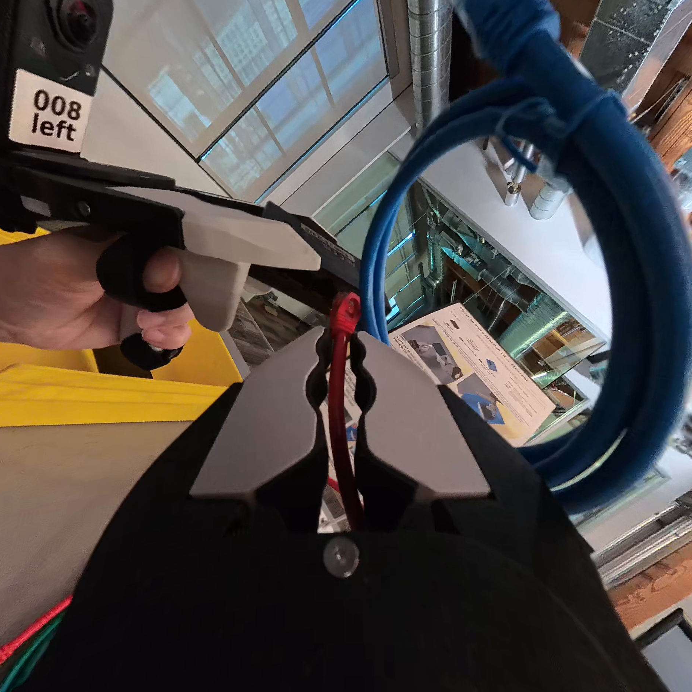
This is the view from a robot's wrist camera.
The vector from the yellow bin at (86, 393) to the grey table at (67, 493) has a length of 96 mm.
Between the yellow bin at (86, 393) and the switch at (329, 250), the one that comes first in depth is the switch.
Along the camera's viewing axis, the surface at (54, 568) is 245 mm out.
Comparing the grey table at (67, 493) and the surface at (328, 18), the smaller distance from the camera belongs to the grey table at (67, 493).
